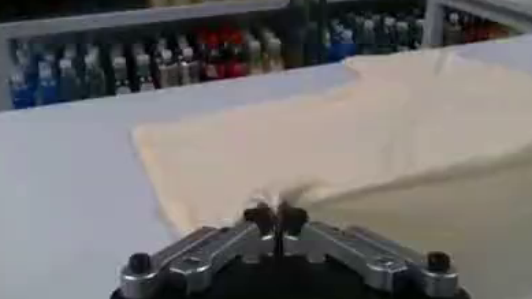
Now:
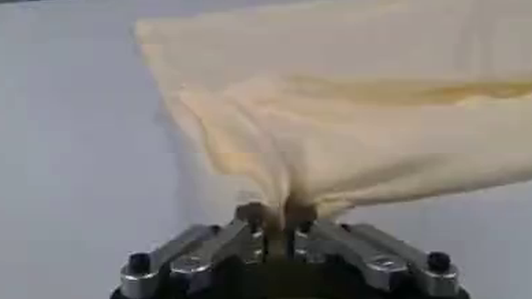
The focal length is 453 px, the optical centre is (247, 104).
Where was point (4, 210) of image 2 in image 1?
out of view
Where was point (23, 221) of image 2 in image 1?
out of view
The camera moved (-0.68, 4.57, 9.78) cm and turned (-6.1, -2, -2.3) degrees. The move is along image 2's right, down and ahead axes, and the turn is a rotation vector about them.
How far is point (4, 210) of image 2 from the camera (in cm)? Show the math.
In image 1: out of view, so can't triangulate
Depth: about 23.6 cm
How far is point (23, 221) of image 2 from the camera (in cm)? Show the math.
In image 1: out of view, so can't triangulate
Depth: about 23.0 cm
